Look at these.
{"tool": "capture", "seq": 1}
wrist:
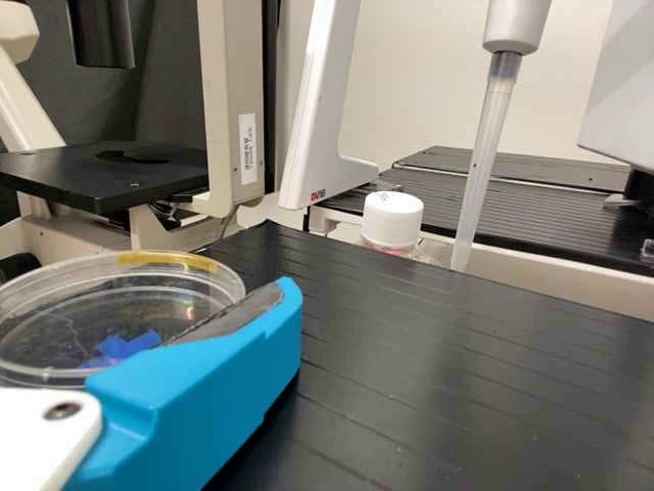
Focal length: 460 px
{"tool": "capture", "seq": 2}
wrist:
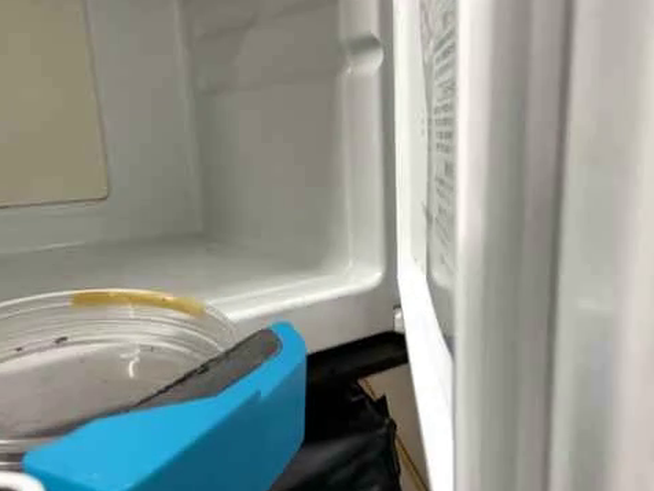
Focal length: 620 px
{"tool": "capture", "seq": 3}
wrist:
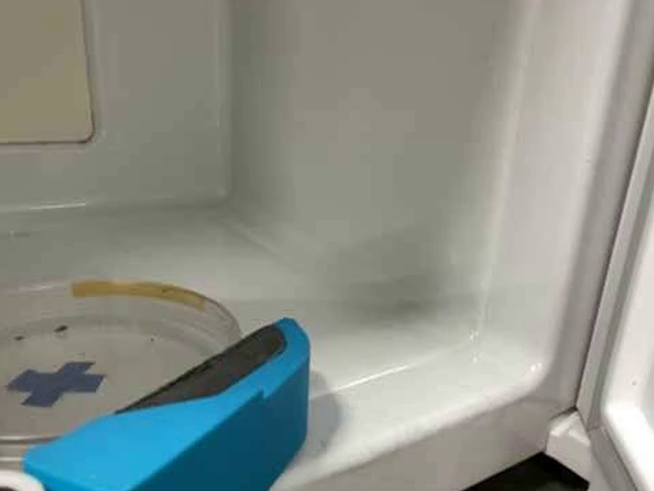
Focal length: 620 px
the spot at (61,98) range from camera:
13 inches
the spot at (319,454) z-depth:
7 inches
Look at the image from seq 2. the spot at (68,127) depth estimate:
20 inches
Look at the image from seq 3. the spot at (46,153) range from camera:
13 inches
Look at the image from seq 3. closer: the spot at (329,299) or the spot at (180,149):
the spot at (329,299)
